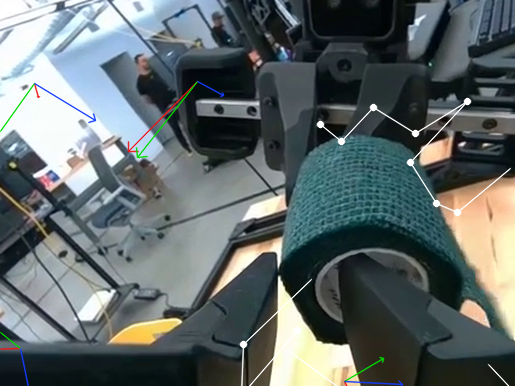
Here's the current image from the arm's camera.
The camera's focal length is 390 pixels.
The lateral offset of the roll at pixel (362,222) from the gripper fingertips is 12 millimeters to the right.
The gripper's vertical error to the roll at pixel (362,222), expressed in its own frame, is 17 millimeters up.
